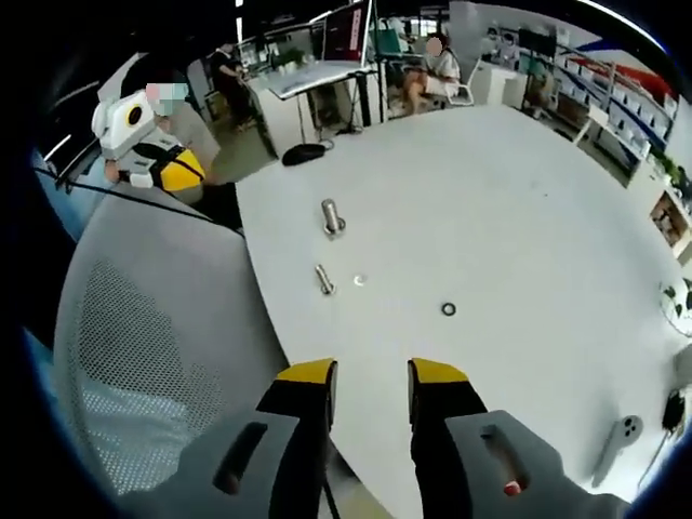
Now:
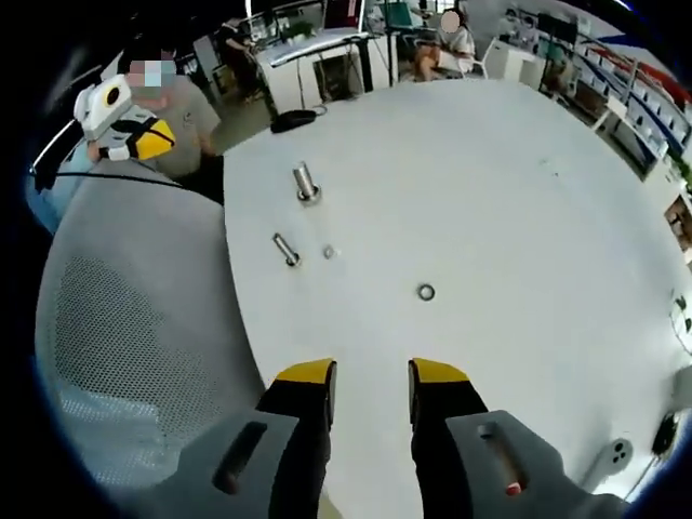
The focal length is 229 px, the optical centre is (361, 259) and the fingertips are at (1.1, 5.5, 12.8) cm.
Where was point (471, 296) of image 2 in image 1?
[485, 309]
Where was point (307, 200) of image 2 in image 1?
[333, 233]
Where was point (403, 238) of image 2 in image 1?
[423, 263]
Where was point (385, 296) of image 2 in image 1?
[414, 315]
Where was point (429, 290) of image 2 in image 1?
[451, 307]
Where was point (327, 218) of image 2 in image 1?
[353, 248]
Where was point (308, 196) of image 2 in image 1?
[334, 229]
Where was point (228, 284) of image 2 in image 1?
[260, 314]
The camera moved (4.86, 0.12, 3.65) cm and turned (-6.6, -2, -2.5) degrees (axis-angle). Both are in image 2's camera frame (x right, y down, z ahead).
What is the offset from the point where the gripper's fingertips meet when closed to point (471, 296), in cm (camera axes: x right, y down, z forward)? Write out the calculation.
Match in image 1: (485, 309)
Lens distortion: too large to triangulate
Depth ≈ 23.1 cm
Right of the camera ≈ 12.3 cm
Down from the camera ≈ 4.2 cm
Offset = (right, down, depth) - fingertips = (12.3, 4.2, 23.1) - (1.1, 5.5, 12.8) = (11.2, -1.3, 10.3) cm
If I closed now, would that point be between the fingertips? no
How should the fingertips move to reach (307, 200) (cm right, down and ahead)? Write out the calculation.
Match in image 1: (333, 233)
Lens distortion: too large to triangulate
Depth ≈ 31.0 cm
Right of the camera ≈ -7.6 cm
Down from the camera ≈ -8.3 cm
Offset = (right, down, depth) - fingertips = (-7.6, -8.3, 31.0) - (1.1, 5.5, 12.8) = (-8.7, -13.8, 18.2) cm
If I closed now, would that point be between the fingertips? no
